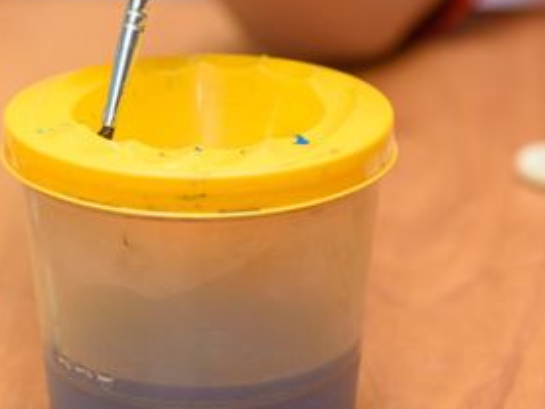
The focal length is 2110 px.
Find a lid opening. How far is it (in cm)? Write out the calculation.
Location: (208, 103)
Endpoints: (74, 109), (322, 101)
Size in the image = √((322 − 74)² + (109 − 101)²) = 248 px
True size ≈ 5.2 cm
Depth = focal length × true size / size in the image = 2110 × 5.2 / 248 = 44.2 cm
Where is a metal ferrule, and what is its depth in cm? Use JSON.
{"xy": [125, 56], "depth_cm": 42.1}
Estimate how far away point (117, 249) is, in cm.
38.6
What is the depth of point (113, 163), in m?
0.381
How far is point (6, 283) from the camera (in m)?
0.501
